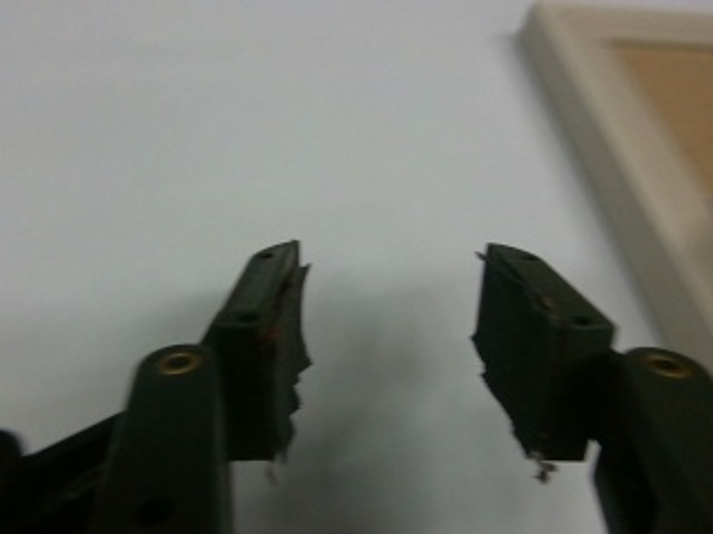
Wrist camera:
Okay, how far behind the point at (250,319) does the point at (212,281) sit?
5.9 cm

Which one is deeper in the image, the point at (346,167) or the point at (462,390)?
the point at (346,167)

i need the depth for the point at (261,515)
10.7 cm

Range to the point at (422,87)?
19.9 cm

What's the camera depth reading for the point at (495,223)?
16.3 cm

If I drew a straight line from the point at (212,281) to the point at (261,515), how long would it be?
6.2 cm

